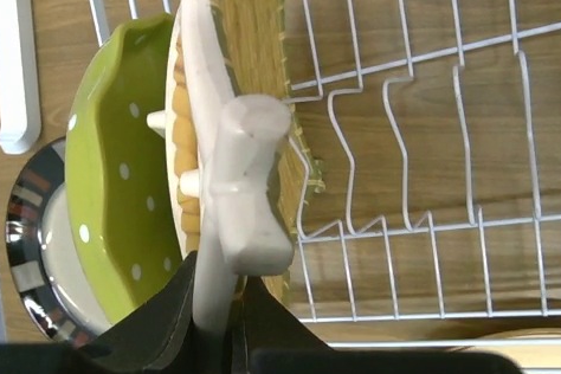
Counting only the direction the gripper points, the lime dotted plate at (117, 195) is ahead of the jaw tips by thirty-six millimetres.
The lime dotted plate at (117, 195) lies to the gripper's left.
